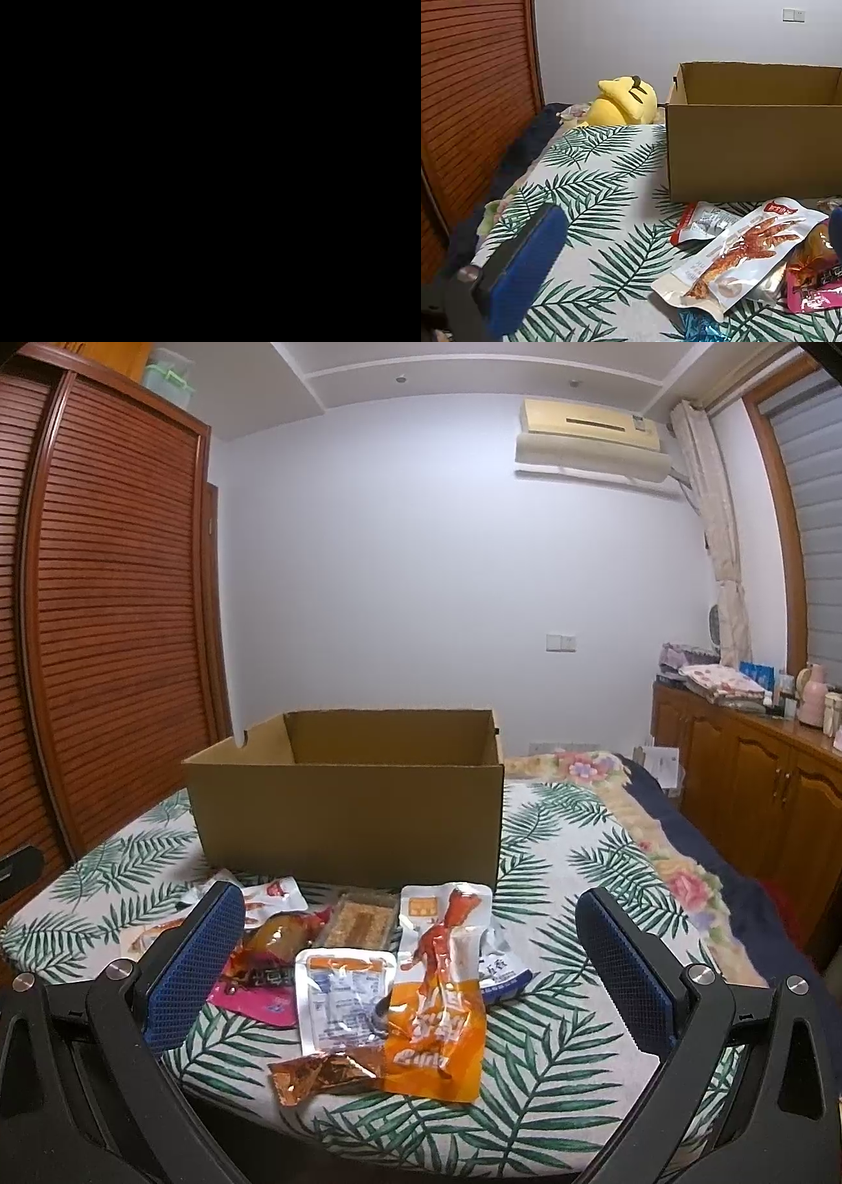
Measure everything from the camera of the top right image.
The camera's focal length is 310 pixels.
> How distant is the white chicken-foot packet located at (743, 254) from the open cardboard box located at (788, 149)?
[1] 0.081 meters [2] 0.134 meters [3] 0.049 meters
2
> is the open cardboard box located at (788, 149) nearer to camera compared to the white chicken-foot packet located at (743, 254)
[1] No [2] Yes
1
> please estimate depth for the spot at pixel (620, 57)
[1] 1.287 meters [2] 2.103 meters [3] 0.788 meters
2
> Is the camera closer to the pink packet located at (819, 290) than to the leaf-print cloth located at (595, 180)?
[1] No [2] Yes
2
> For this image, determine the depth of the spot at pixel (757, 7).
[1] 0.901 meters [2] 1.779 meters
2
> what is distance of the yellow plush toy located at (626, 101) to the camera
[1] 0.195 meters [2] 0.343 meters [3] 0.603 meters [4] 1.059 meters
4
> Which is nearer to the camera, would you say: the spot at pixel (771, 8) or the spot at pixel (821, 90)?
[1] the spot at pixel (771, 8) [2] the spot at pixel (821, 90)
2
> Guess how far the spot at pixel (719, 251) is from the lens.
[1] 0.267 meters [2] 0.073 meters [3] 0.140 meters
1
